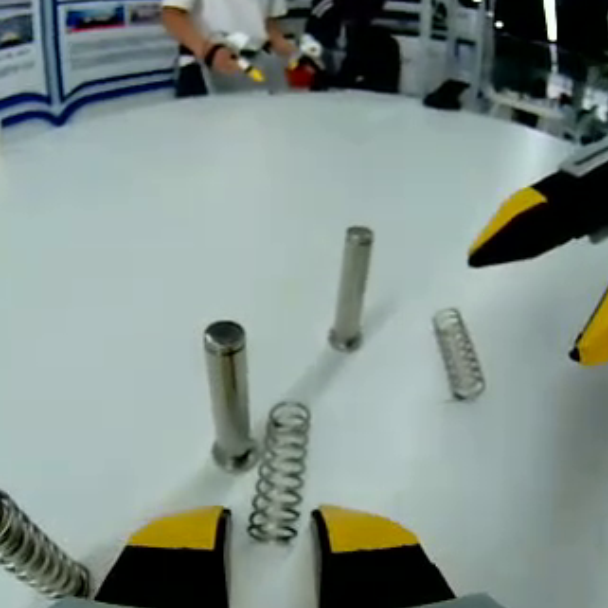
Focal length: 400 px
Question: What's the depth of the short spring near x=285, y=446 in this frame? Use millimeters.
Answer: Roughly 145mm from the viewpoint.

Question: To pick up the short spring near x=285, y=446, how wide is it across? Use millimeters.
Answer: 17mm wide.

